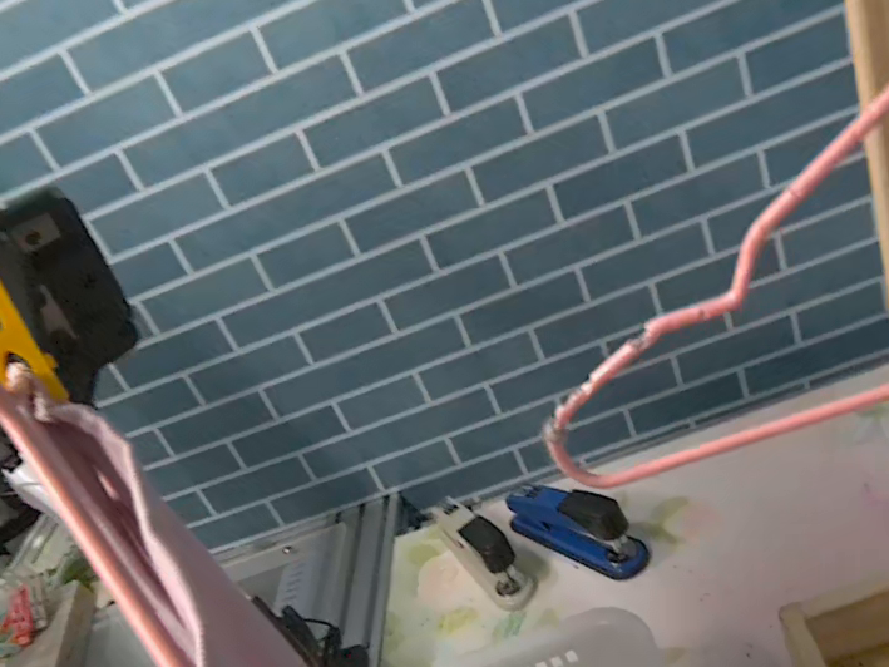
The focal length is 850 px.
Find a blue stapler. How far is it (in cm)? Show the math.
Location: (569, 522)
Opposite edges: (513, 493), (650, 556)
Span in pixels = √((650 - 513)² + (556 - 493)²) = 151 px
Physical span ≈ 13.5 cm
Depth = focal length × physical span / span in pixels = 850 × 13.5 / 151 = 76.0 cm
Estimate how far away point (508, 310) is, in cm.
83.1
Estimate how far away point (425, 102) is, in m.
0.73
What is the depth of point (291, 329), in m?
0.83
